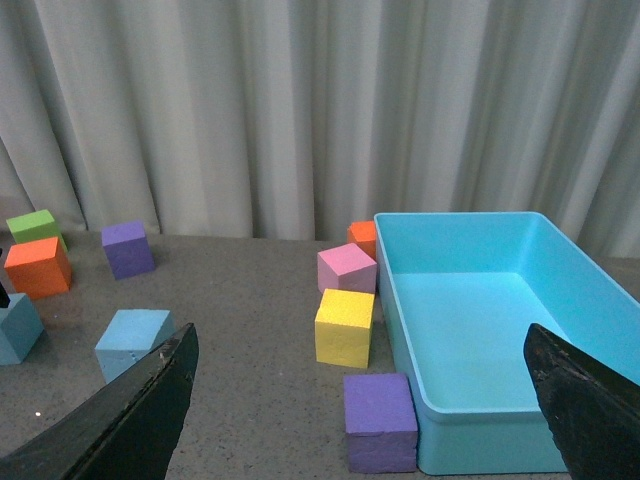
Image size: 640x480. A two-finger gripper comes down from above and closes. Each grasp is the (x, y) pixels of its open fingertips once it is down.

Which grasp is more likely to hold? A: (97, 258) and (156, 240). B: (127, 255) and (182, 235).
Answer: A

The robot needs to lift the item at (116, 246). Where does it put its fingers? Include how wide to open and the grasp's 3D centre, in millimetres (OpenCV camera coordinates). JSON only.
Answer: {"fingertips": [[99, 256], [154, 242]], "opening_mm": 81, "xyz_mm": [-300, 7, 616]}

